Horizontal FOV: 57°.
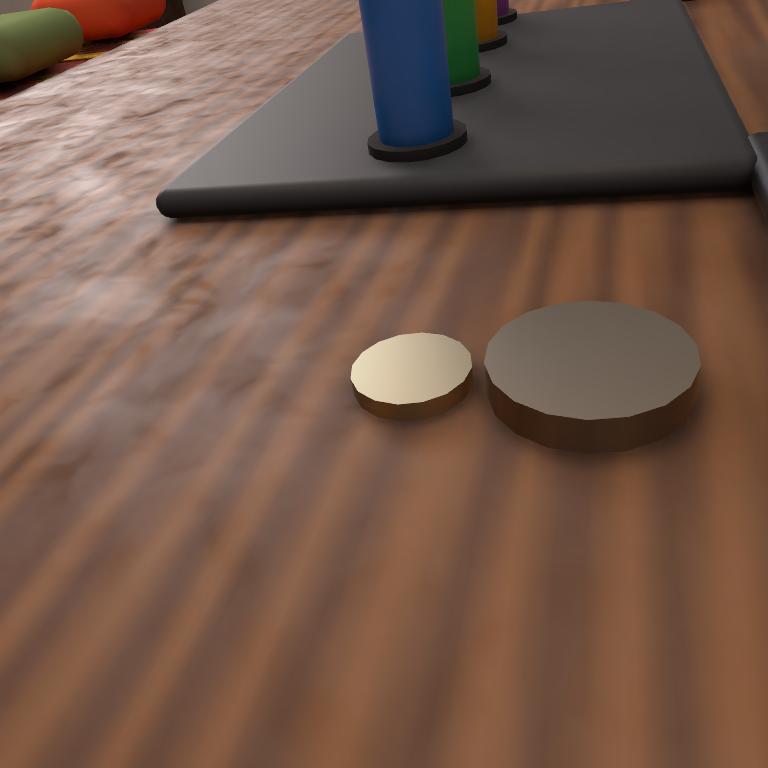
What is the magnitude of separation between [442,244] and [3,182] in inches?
12.51

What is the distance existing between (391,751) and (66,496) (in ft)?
0.382

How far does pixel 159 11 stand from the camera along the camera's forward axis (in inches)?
105.25

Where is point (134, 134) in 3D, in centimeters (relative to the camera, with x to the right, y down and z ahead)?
(-17.4, -17.4, 49.6)

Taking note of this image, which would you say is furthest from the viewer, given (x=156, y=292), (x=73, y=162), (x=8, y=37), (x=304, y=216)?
(x=8, y=37)

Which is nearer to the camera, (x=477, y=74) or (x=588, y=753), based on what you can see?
(x=588, y=753)

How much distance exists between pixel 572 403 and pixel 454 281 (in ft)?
0.310

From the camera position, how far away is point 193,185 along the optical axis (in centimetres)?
34.2

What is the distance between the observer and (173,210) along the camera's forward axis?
343mm

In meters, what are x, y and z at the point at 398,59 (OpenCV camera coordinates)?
(0.006, -0.138, 0.303)

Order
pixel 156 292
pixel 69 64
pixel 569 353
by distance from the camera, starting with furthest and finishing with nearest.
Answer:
pixel 69 64
pixel 156 292
pixel 569 353

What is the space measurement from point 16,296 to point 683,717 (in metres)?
0.293

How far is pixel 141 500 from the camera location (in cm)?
18.7

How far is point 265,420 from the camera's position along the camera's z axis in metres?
0.208

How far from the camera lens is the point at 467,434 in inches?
7.46

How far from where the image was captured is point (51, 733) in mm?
137

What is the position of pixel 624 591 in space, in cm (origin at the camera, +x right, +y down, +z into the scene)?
(4.9, 4.2, 14.4)

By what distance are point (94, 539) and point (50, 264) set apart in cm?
19.4

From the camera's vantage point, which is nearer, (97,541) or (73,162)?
(97,541)

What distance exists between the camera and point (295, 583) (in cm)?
15.8

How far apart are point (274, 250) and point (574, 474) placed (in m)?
0.179

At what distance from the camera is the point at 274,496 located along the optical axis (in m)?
0.181

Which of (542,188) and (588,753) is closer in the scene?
(588,753)
